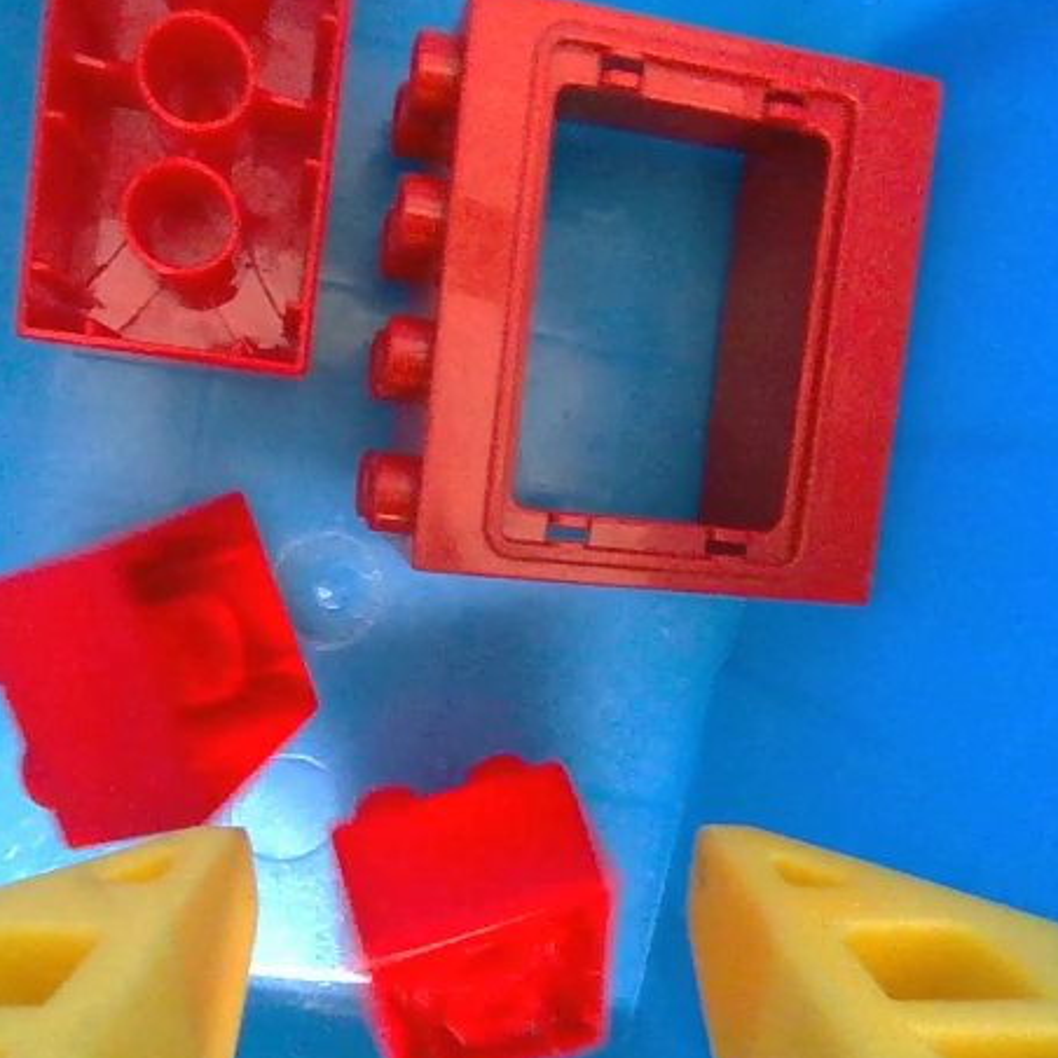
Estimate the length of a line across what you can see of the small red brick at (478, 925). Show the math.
Actual size ≈ 3.0 cm
Opposite edges: (363, 958), (609, 889)
Size in pixels = sqrt((609 - 363)^2 + (958 - 889)^2) = 255 px
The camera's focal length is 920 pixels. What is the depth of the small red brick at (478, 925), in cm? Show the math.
Depth = focal length * actual size / size in pixels = 920 * 3.0 / 255 = 10.8 cm
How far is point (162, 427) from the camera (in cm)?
12.4
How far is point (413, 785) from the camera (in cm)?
13.7
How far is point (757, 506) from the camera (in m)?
0.118
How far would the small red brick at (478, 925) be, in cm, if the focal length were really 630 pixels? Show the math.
Depth = focal length * actual size / size in pixels = 630 * 3.0 / 255 = 7.4 cm
